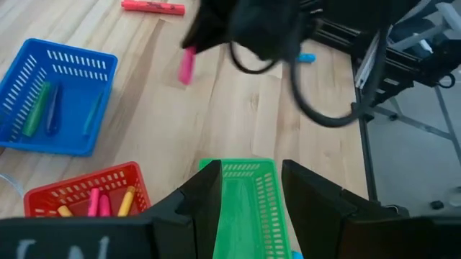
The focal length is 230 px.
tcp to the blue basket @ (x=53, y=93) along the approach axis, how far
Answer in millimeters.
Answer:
239 mm
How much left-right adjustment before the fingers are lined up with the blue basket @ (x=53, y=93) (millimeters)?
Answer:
273 mm to the left
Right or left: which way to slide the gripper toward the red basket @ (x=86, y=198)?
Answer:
Left
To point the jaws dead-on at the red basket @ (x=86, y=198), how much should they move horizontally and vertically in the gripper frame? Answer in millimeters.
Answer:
198 mm to the left, 126 mm down
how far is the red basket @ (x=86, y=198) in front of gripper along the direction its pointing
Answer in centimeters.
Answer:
15.1 cm
